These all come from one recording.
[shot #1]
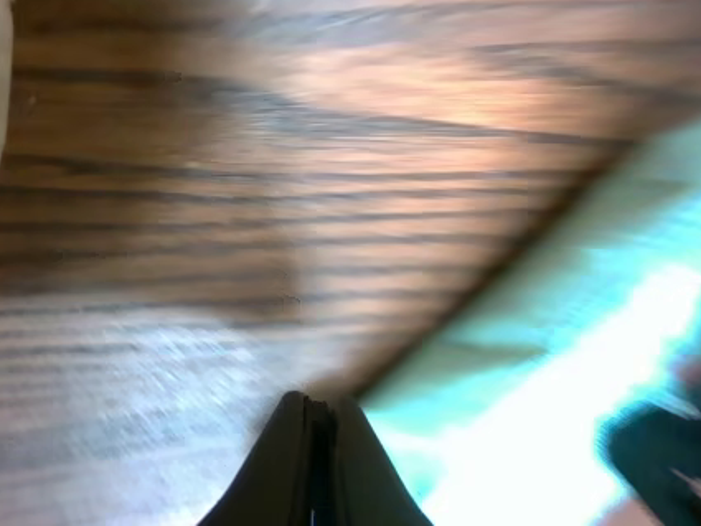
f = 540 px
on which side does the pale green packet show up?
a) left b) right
b
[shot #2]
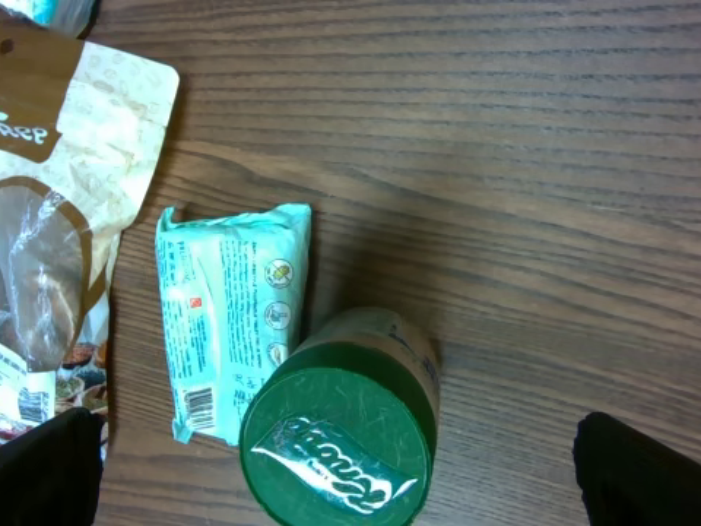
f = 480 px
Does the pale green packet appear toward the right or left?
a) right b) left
b
